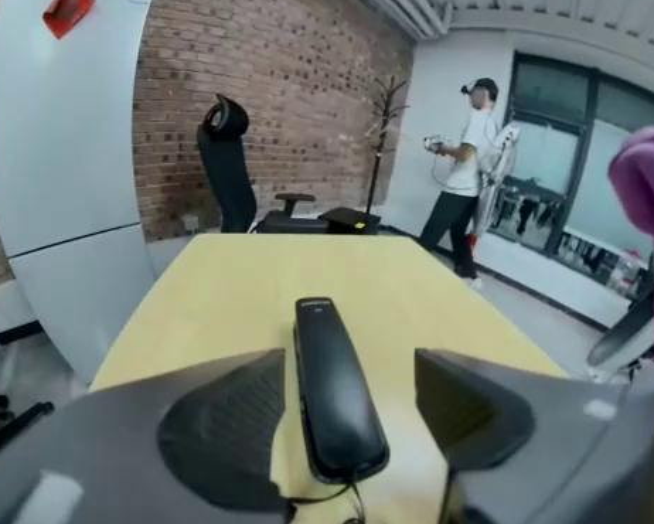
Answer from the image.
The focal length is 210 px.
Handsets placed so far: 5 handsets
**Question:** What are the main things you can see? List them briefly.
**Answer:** Black handset, table, office chair, coat rack, person, brick wall, windows.

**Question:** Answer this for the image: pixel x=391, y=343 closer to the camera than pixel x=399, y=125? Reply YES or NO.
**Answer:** YES

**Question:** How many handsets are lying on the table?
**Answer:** One.

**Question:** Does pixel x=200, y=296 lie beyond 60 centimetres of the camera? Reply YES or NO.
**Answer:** NO

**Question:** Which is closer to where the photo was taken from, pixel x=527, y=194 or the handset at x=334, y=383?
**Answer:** the handset at x=334, y=383

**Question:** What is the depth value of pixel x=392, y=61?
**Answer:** approx. 168.0 centimetres

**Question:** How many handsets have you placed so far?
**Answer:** I have placed 5 handsets so far.

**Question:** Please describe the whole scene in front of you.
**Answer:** A black handset with a cord lies on a light yellow tabletop between the dark gripper fingers. Behind the table there is a black office chair and a coat rack near a brick wall. On the right, a person in a white top and dark cap stands near large windows, holding something in front of them.

